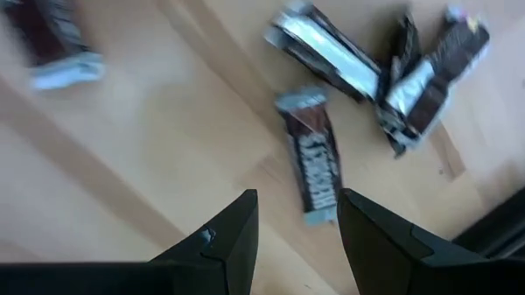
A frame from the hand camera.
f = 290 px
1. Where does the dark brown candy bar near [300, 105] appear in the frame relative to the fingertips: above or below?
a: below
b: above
b
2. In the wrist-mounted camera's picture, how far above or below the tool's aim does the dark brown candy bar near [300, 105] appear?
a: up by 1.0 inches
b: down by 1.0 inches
a
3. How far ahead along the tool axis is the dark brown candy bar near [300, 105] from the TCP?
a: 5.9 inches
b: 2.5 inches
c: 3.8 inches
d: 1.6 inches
b
